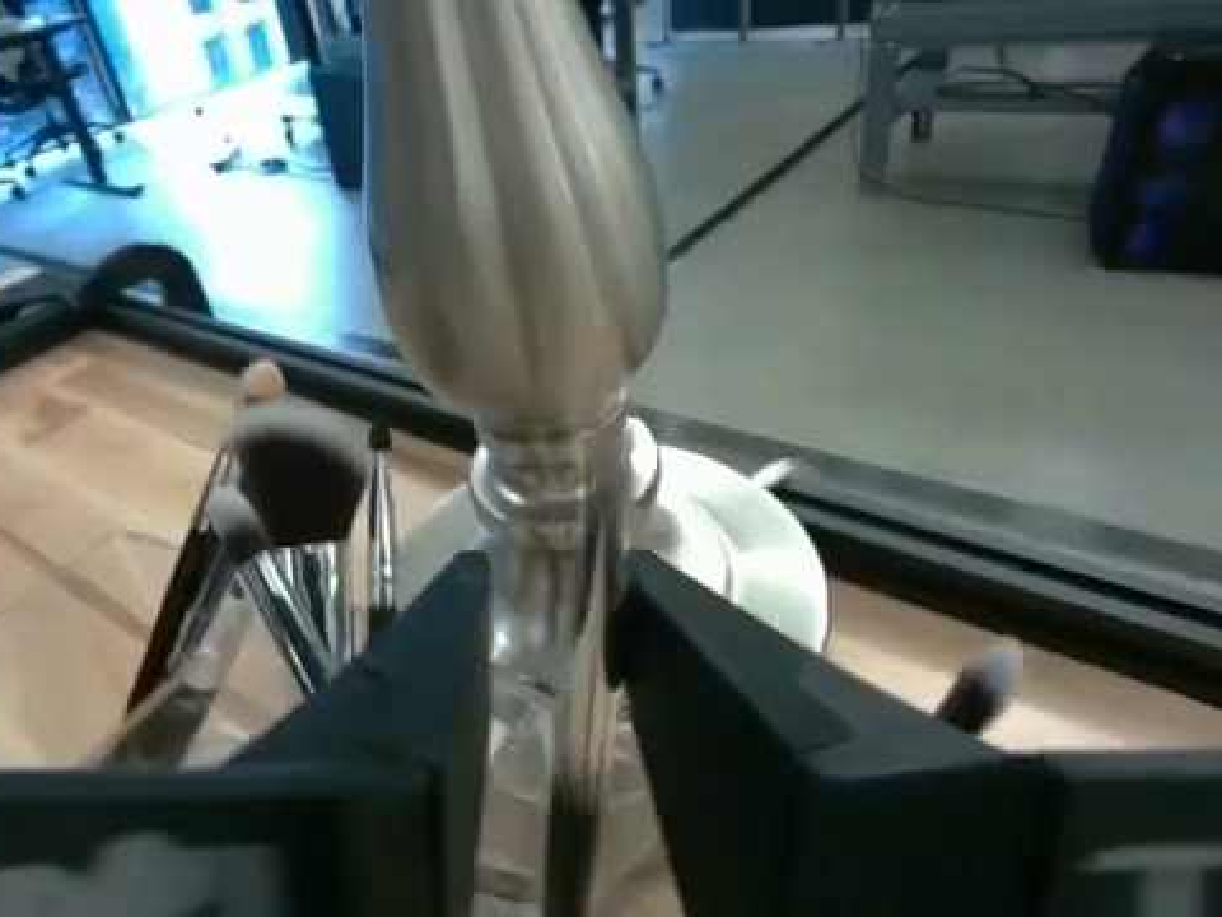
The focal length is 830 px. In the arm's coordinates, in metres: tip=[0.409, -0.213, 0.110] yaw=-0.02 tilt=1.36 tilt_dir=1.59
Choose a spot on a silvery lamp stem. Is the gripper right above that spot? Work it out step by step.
Silvery lamp stem: pixel (520, 233)
Spot straight below the gripper: below the picture
Offset right in the picture ≈ 0.001 m
Offset up in the picture ≈ 0.062 m
Picture right, in the arm's axes = (cos(yaw), sin(yaw)) = (cos(-0.02), sin(-0.02)) = (1.000, -0.020)
Picture up, in the arm's axes = (-sin(yaw), cos(yaw)) = (0.020, 1.000)
Move = offset right * picture right + offset up * picture up = 0.001 * (1.000, -0.020) + 0.062 * (0.020, 1.000) = (0.002, 0.062) m
Goal = tip + move = (0.409, -0.213) + (0.002, 0.062) = (0.411, -0.151) m
Length of the move = sqrt(0.002^2 + 0.062^2) = 0.062 m
Lined up (within 0.02 m)? 0.062 >= 0.02, so no
